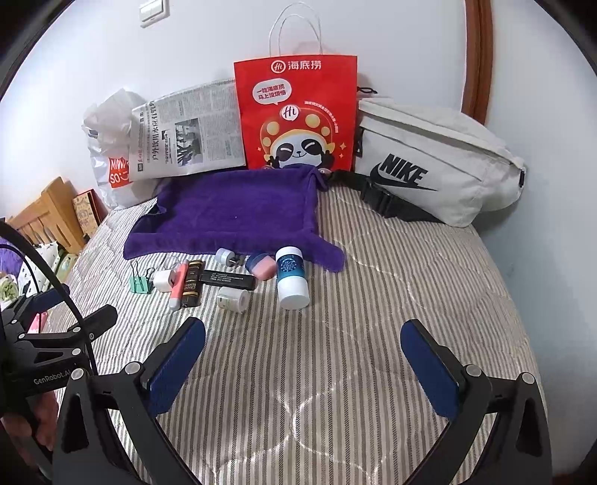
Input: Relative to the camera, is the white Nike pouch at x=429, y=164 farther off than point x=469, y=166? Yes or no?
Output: yes
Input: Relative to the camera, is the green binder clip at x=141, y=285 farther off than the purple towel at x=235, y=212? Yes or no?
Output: no
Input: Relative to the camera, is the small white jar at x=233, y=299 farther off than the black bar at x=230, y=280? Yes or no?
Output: no
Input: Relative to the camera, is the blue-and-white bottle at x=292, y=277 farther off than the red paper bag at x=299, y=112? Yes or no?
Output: no
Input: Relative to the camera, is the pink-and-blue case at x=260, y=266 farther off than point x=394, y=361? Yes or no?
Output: yes
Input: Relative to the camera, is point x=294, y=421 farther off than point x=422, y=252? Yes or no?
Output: no
